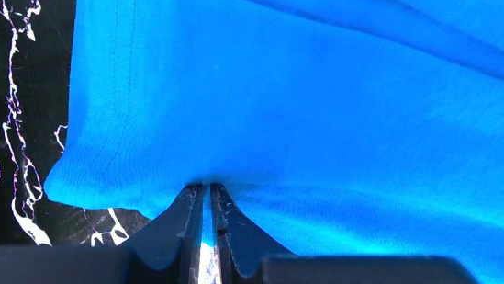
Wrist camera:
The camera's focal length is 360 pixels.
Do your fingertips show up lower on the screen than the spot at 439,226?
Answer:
No.
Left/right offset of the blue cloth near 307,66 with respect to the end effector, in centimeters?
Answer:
Right 3.4 cm.
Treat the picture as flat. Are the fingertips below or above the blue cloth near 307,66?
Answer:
Below.
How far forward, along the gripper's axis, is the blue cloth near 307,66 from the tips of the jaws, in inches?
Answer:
Approx. 0.6 in.
